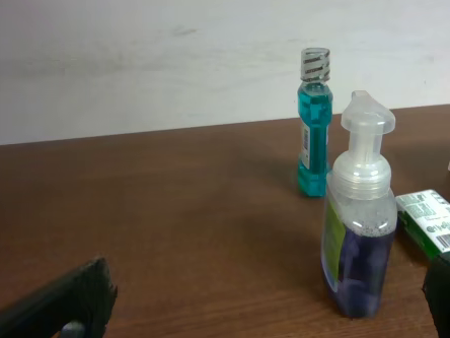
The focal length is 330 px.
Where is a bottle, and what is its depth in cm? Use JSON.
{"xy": [360, 222], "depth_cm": 22.9}
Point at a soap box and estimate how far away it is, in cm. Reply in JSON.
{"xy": [439, 227], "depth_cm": 32.2}
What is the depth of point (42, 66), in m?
0.538
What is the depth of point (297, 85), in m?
0.617
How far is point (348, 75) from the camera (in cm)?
62.1
